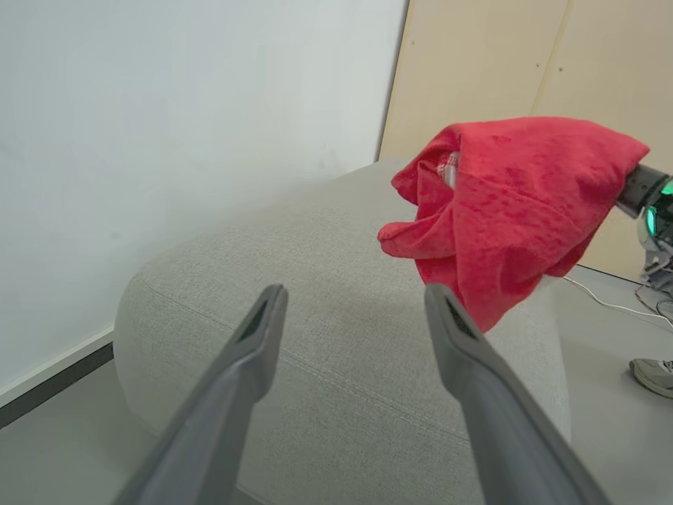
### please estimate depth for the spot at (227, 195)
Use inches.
about 33.8 inches

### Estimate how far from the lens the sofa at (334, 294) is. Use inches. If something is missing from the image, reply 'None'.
about 15.8 inches

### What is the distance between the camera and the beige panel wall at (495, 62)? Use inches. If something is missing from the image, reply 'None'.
about 49.6 inches

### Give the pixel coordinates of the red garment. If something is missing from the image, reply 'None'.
(515, 210)

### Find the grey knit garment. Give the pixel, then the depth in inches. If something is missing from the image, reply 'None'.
None

